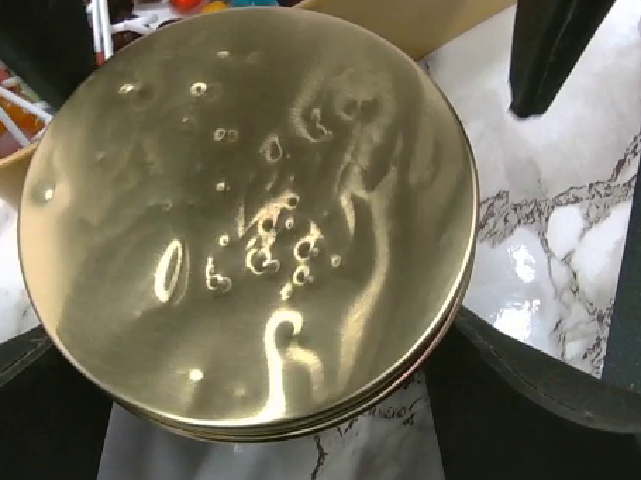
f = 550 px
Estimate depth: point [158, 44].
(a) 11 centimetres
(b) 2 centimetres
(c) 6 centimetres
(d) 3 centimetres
(a)
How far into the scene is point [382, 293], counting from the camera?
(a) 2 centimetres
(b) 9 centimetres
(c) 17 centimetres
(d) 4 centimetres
(b)
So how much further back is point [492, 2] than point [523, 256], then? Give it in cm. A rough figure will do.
3 centimetres.
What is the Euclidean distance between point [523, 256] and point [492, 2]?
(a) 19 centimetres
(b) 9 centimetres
(b)
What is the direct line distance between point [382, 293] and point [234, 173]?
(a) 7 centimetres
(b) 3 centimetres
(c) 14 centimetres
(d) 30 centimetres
(b)
